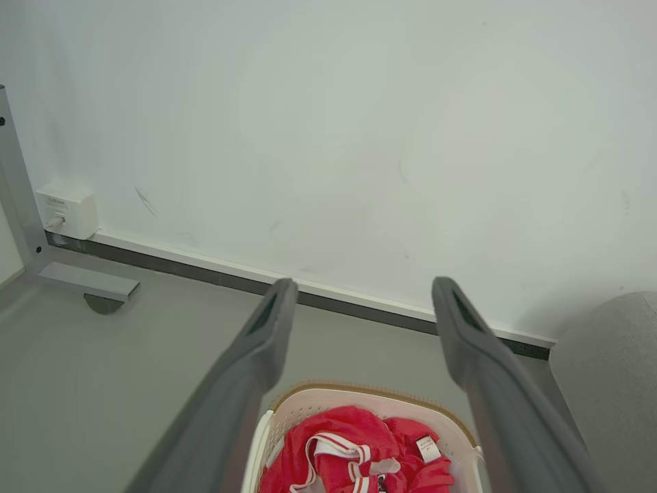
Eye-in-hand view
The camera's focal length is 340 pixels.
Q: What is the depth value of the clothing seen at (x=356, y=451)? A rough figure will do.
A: 0.40 meters
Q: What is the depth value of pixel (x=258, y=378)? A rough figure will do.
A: 0.08 meters
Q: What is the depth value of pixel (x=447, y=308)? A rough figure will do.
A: 0.09 meters
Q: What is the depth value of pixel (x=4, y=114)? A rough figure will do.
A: 0.49 meters
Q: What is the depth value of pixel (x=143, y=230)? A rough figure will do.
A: 0.74 meters
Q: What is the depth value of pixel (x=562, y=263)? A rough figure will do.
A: 0.65 meters
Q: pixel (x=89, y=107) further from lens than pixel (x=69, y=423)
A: yes
